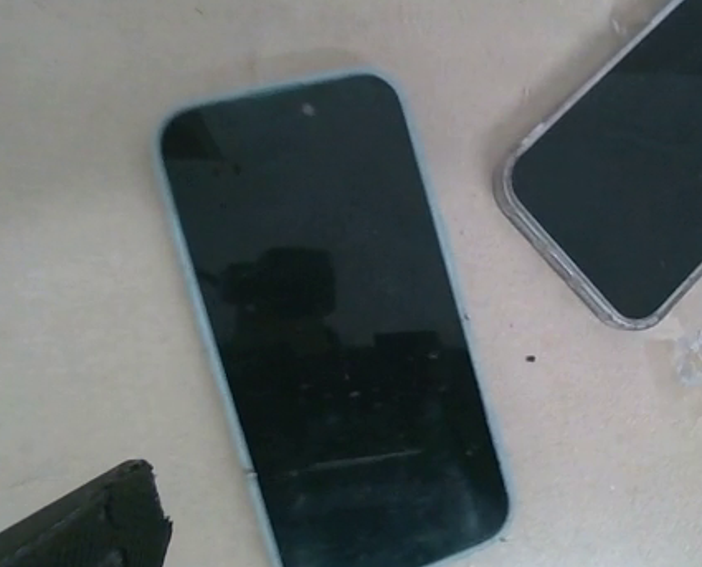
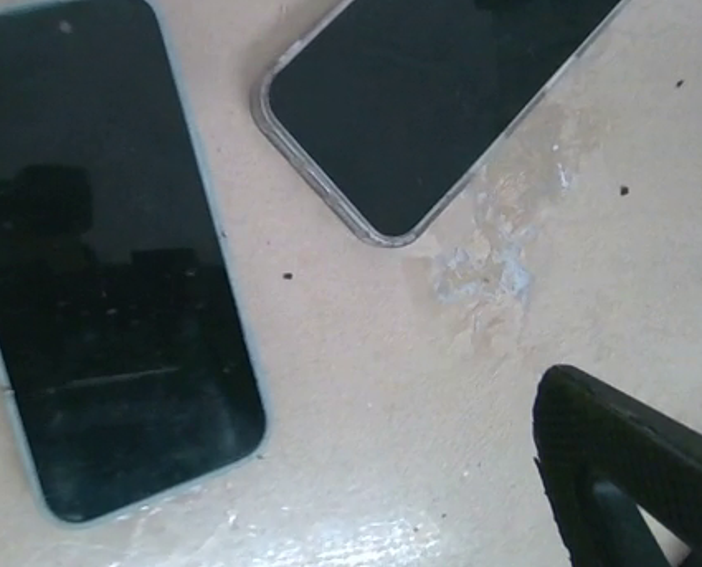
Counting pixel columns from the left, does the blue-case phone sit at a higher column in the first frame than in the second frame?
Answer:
Yes.
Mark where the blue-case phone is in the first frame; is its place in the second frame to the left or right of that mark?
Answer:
Left.
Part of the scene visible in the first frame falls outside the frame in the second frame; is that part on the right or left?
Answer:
Left.
